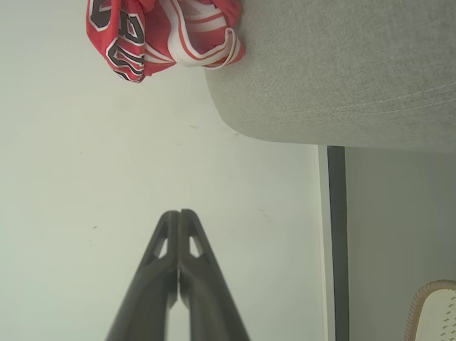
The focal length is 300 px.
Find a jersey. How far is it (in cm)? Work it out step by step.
Position in the image: (163, 11)
Endpoints: (86, 25), (234, 25)
Size in the image = 234 − 86 = 148 px
True size ≈ 13.7 cm
Distance from the camera = focal length × true size ÷ size in the image = 300 × 13.7 ÷ 148 = 27.8 cm
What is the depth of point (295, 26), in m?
0.218
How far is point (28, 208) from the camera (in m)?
0.641
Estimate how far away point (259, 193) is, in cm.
71.8
